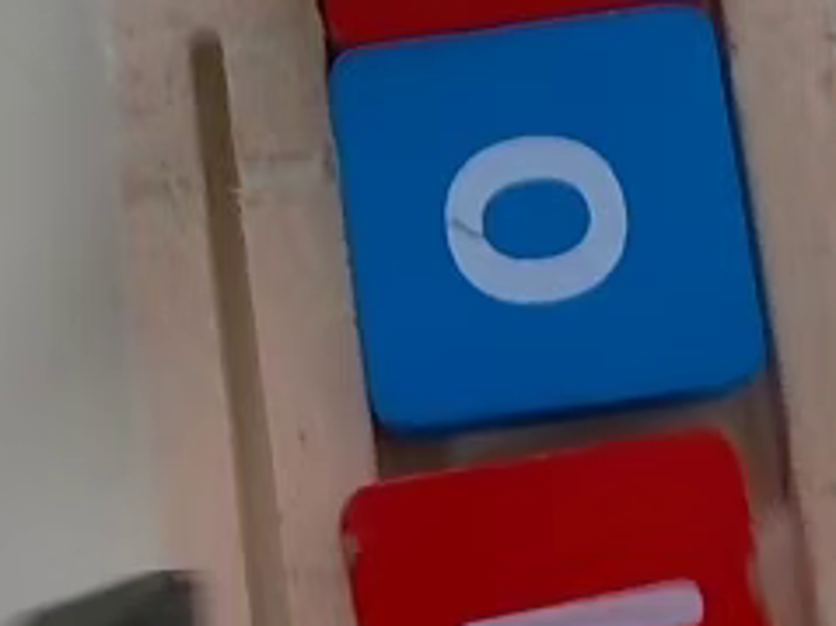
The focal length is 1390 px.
the blue block_width:
1.2 inches
distance camera to the blue block:
4.3 inches
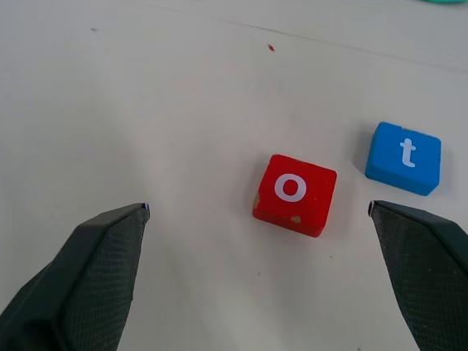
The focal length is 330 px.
distance camera to the blue block:
6.0 inches
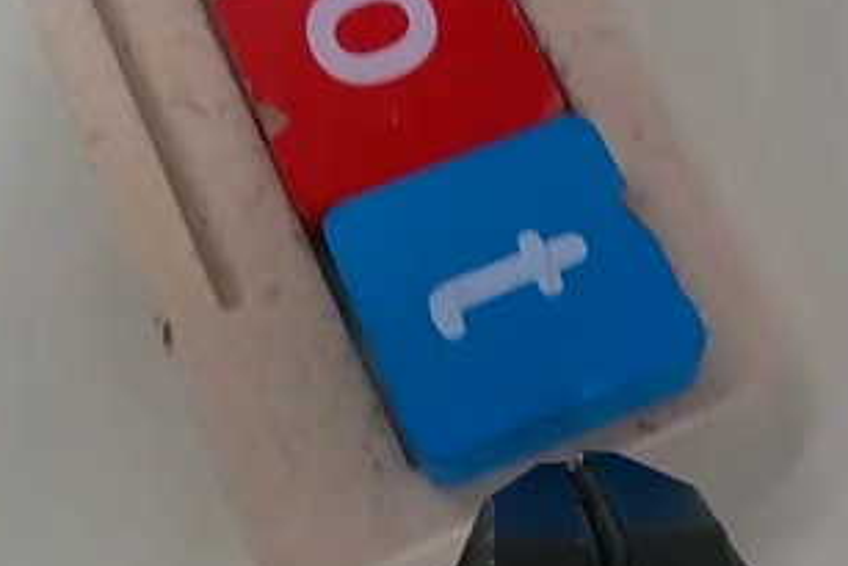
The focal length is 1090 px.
distance camera to the blue block at [523, 310]:
4.3 inches
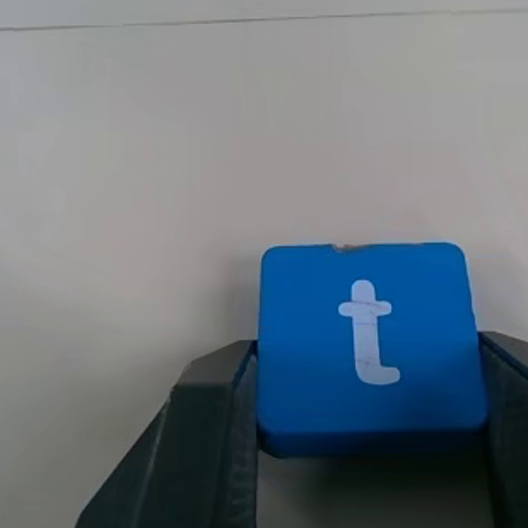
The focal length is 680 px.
distance camera to the blue block:
3.7 inches
